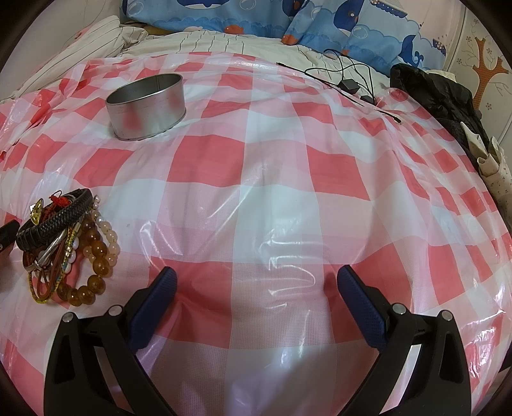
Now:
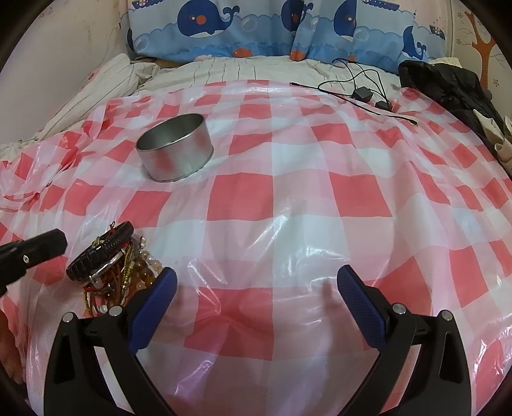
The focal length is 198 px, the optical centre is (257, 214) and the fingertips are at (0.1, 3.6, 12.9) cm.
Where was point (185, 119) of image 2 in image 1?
[162, 78]
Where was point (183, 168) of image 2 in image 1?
[151, 127]
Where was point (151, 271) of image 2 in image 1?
[99, 234]
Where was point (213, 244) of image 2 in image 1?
[171, 208]
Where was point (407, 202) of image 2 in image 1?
[388, 188]
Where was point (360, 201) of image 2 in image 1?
[338, 180]
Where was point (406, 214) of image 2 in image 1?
[385, 200]
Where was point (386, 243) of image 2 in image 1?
[363, 227]
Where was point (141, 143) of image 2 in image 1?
[111, 97]
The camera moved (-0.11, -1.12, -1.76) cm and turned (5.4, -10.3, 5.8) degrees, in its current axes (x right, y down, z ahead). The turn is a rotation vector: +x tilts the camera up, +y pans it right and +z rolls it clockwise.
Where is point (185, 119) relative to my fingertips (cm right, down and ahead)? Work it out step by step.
Match in image 1: (162, 78)
Lens distortion: too large to triangulate
Depth by eye ≈ 25.3 cm
Right of the camera ≈ -10.6 cm
Down from the camera ≈ -14.1 cm
Offset = (right, down, depth) - fingertips = (-10.6, -14.1, 25.3) - (0.1, 3.6, 12.9) = (-10.7, -17.7, 12.4) cm
Between the fingers? no
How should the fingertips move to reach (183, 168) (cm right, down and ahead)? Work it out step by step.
Match in image 1: (151, 127)
Lens distortion: too large to triangulate
Depth by eye ≈ 21.8 cm
Right of the camera ≈ -8.8 cm
Down from the camera ≈ -5.5 cm
Offset = (right, down, depth) - fingertips = (-8.8, -5.5, 21.8) - (0.1, 3.6, 12.9) = (-8.9, -9.1, 8.9) cm
Between the fingers? no
